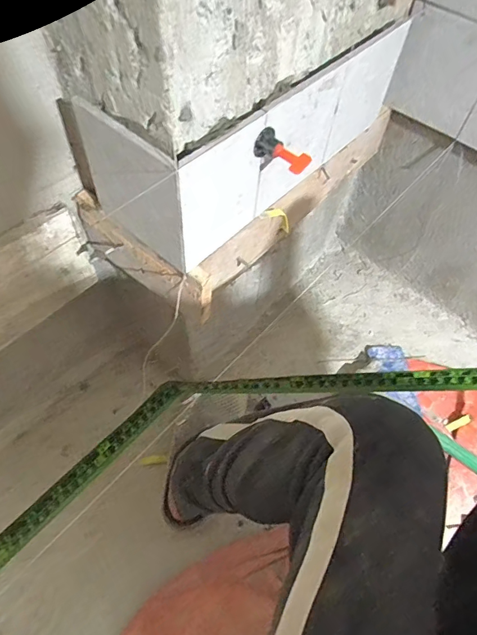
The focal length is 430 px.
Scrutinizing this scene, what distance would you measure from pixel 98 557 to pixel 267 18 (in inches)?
32.61

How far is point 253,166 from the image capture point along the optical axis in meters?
0.489

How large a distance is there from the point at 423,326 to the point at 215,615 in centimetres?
68.0

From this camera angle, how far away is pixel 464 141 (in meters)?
0.684

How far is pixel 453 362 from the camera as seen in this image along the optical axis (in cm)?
91.1

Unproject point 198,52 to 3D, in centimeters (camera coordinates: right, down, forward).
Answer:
(-3.3, -22.0, 36.0)

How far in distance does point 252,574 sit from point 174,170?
61.7 centimetres

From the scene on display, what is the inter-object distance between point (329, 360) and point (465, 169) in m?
0.422

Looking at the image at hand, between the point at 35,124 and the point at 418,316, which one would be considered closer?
the point at 35,124

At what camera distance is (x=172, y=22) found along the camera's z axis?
0.324m

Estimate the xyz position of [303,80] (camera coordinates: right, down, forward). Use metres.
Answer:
(0.073, -0.268, 0.489)

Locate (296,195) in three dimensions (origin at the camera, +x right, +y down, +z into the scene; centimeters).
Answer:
(8.3, -17.6, 62.6)

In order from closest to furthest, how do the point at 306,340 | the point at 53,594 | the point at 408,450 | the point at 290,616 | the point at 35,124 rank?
the point at 290,616
the point at 408,450
the point at 35,124
the point at 53,594
the point at 306,340

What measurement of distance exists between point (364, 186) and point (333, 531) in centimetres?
72.9

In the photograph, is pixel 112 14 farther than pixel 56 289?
No

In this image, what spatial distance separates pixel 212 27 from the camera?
1.167ft

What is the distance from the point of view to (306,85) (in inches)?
18.76

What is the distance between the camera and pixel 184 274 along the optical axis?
517 millimetres

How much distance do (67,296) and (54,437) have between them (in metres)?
0.287

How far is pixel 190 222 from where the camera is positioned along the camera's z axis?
447 mm

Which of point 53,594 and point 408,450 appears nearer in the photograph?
point 408,450

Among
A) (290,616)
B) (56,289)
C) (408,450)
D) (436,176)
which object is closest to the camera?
(290,616)

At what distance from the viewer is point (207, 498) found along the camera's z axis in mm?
573
